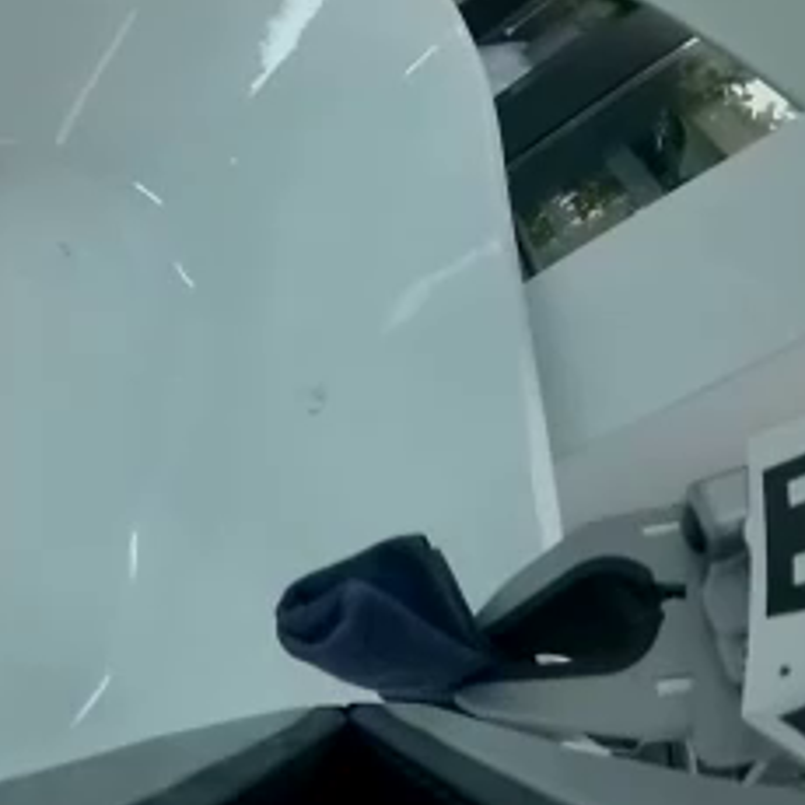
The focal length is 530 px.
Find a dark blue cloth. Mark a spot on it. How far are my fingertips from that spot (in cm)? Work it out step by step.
Where the fingertips would meet: at (385, 700), depth ≈ 11.0 cm
Dark blue cloth: at (386, 617), depth ≈ 20.3 cm
Ahead = object depth - fingertip depth = 20.3 - 11.0 = 9.3 cm
Right of the fingertips ≈ 0.7 cm
Down from the fingertips ≈ 1.0 cm
Straight-line distance = √(ahead² + right² + down²) = √(9.3² + 0.7² + 1.0²) = 9.4 cm
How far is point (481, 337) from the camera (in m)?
0.438
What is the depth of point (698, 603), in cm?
16.3
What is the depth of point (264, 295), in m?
0.658
